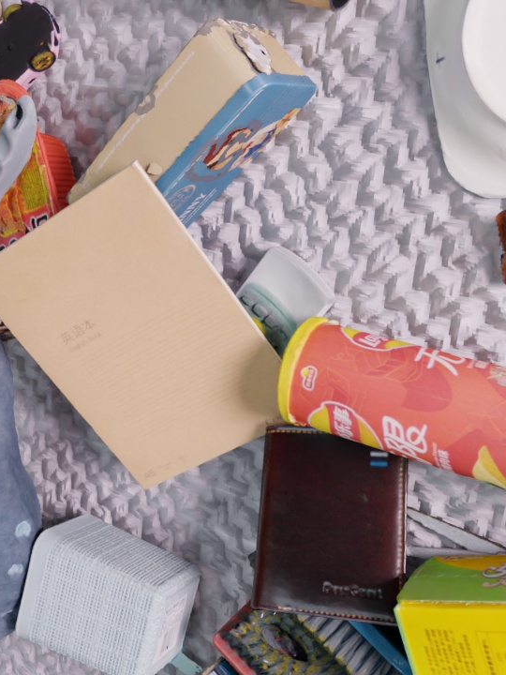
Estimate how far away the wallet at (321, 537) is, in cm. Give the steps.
Edges: (329, 434), (329, 617)
Actual size ≈ 11.9 cm
Size in the image = 617 - 434 = 183 px
Focal length ≈ 860 px
Depth = focal length * actual size / size in the image = 860 * 11.9 / 183 = 55.9 cm
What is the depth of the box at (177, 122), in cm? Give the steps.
Edges: (237, 22), (68, 203)
Actual size ≈ 16.4 cm
Size in the image = sqrt((237 - 68)^2 + (203 - 22)^2) = 248 px
Depth = focal length * actual size / size in the image = 860 * 16.4 / 248 = 56.9 cm
